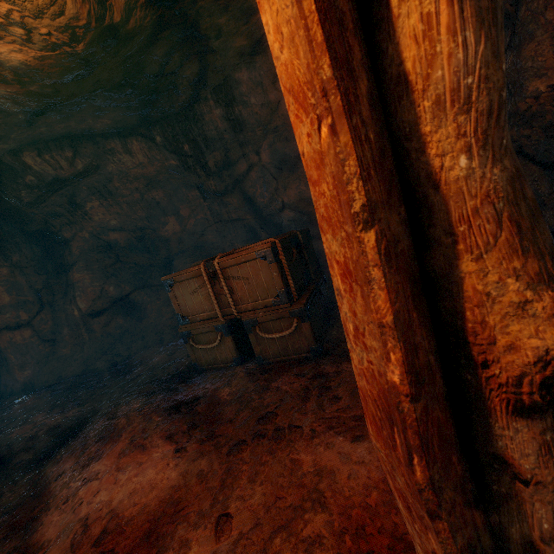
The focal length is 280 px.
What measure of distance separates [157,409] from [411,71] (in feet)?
13.6

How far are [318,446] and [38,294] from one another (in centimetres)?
814

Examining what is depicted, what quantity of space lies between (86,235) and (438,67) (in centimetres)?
911

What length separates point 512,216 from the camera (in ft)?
1.99

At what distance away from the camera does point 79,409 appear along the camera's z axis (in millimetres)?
4758

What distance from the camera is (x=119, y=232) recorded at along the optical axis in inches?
319

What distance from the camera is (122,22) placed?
335 centimetres

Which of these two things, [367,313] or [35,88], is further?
[35,88]

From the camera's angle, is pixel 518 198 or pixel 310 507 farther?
pixel 310 507

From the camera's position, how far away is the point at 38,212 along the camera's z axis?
6941 millimetres

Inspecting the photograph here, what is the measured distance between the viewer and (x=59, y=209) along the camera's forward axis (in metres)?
7.05

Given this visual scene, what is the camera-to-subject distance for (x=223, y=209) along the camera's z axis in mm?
8148

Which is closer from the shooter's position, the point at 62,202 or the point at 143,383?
the point at 143,383

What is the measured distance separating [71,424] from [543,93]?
25.1 ft

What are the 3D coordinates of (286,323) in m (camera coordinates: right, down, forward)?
(0.14, 0.65, 3.89)

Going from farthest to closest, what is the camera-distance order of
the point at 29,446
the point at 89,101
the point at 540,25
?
the point at 89,101, the point at 29,446, the point at 540,25

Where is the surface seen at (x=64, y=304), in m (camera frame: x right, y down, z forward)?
(-5.66, 0.73, 7.38)

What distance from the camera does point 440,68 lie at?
56 cm

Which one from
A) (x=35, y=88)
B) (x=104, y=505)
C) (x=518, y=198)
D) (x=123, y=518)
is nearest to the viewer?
(x=518, y=198)

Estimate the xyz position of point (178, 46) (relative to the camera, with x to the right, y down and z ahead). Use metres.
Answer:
(-1.61, -3.78, 4.54)

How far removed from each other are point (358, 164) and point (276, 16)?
407 millimetres

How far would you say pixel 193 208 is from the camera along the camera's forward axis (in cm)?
820

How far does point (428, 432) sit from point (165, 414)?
3.54 meters
